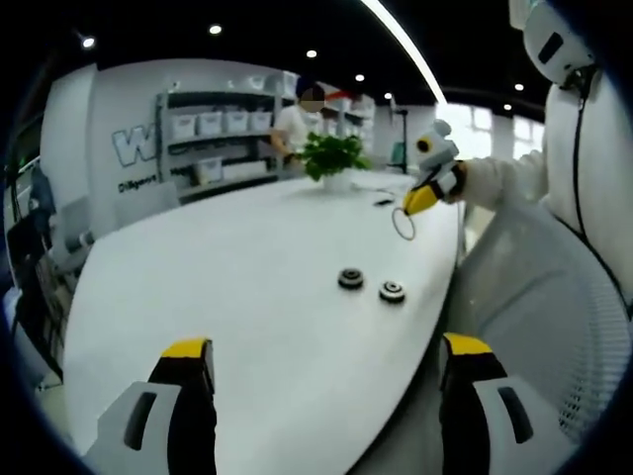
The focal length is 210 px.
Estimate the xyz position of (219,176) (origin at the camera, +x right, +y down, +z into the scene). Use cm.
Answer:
(-122.8, -77.9, 219.5)

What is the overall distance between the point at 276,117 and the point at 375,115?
139.04 inches

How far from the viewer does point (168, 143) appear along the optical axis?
57.77 inches

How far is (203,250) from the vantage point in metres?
0.460

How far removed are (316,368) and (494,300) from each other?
8.97 inches

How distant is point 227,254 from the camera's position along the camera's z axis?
443 millimetres

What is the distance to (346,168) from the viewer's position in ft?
3.094

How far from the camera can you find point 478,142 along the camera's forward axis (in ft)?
11.492

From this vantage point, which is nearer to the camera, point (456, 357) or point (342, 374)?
point (456, 357)

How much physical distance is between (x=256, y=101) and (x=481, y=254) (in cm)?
294.6

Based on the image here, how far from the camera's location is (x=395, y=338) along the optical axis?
23.4cm

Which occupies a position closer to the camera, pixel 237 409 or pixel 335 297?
pixel 237 409

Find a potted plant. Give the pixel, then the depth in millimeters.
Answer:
(336, 159), 897 millimeters

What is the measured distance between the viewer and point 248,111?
7.925 ft

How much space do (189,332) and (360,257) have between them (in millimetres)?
341

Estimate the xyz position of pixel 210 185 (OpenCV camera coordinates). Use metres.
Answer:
(-1.254, -0.634, 2.049)

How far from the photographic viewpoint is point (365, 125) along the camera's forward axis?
4.145 metres

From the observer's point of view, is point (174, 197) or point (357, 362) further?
point (174, 197)
